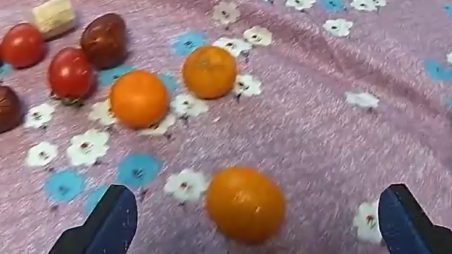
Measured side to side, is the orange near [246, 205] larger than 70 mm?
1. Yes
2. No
2
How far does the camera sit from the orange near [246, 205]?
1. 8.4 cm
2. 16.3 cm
2
